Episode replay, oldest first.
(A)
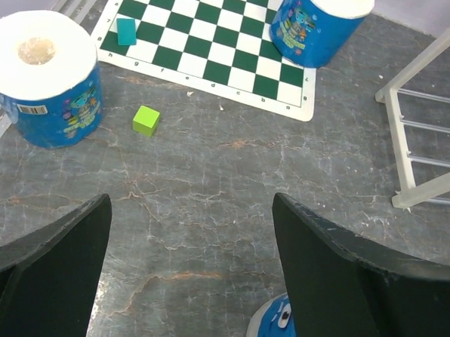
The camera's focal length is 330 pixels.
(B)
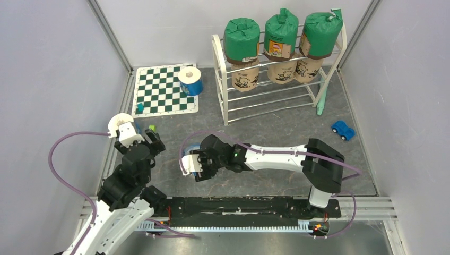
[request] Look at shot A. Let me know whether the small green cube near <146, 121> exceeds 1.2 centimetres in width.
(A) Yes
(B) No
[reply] A
